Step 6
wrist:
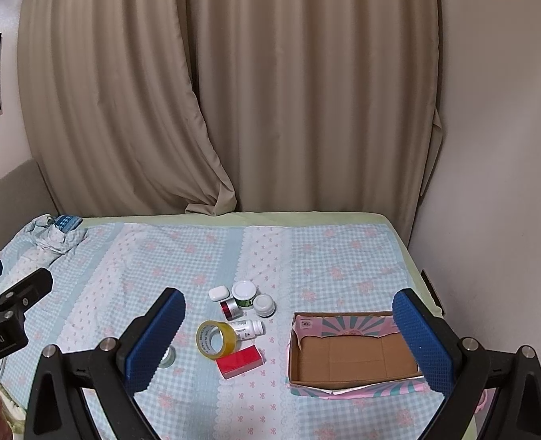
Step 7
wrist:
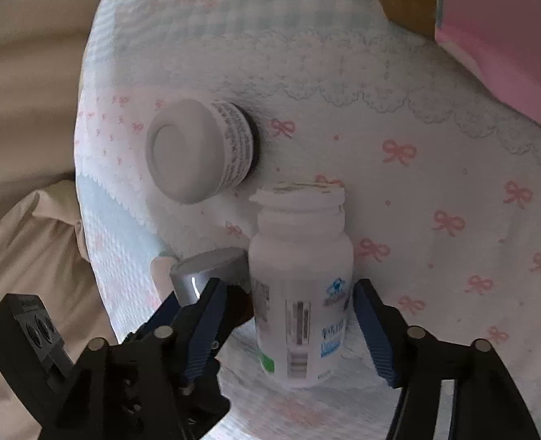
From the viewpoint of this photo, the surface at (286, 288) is 10.0 cm away.
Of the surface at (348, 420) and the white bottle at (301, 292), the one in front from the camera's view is the white bottle at (301, 292).
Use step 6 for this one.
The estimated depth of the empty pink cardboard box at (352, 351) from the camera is 50.4 cm.
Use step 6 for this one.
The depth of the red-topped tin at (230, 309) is 60.7 cm.
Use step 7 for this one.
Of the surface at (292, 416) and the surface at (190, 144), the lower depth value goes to the surface at (190, 144).
